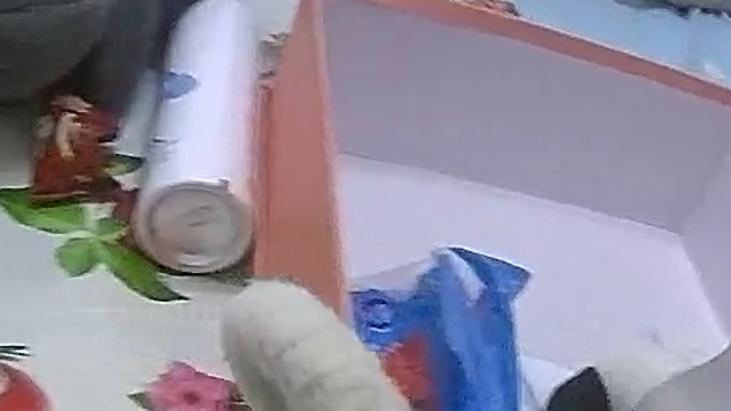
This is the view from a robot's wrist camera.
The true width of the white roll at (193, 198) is 0.050 m.
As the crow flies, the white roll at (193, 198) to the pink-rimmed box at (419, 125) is 0.187 m.
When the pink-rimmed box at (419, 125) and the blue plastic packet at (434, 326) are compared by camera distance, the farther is the pink-rimmed box.
